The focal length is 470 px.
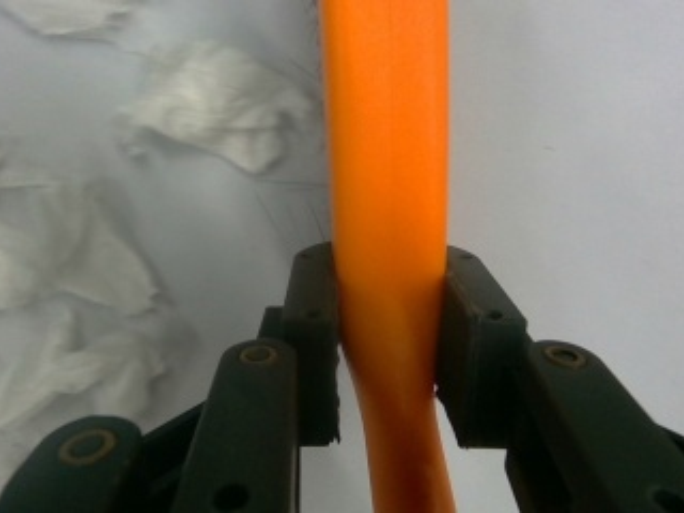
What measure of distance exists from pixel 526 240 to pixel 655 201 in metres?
0.054

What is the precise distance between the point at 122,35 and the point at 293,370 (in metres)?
0.133

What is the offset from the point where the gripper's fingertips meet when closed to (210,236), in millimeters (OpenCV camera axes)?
(-51, -13, 38)

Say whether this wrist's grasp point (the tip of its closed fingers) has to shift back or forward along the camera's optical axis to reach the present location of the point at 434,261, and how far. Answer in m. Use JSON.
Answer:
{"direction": "back", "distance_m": 0.022}

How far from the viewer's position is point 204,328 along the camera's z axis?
0.152 metres

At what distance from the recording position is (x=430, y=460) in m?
0.097

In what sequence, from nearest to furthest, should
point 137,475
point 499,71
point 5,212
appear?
point 137,475 → point 5,212 → point 499,71

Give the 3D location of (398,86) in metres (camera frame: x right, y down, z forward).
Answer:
(0.010, -0.029, 0.080)

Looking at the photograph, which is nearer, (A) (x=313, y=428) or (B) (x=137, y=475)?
(B) (x=137, y=475)

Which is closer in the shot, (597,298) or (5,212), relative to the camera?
(5,212)

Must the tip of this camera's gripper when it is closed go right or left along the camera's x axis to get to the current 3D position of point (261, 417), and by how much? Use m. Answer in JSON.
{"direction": "left", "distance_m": 0.019}

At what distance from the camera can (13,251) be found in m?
0.141

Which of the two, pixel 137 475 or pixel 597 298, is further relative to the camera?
pixel 597 298

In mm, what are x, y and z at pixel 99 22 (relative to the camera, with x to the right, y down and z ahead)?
(-76, -73, 143)

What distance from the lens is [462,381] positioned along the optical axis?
0.261 feet

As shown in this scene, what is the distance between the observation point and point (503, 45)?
164 mm

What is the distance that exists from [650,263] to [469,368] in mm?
138

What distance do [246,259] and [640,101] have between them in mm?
155

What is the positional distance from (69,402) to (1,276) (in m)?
0.045

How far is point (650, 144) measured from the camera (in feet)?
0.568

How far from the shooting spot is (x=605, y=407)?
6.0cm

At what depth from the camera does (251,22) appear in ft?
0.500

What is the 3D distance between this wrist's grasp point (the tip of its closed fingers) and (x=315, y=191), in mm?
55

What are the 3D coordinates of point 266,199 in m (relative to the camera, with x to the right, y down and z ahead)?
(-0.025, -0.019, 0.153)

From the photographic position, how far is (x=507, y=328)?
0.075 metres

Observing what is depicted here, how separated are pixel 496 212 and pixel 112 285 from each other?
0.132 metres

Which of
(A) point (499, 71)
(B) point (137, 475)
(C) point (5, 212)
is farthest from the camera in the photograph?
(A) point (499, 71)
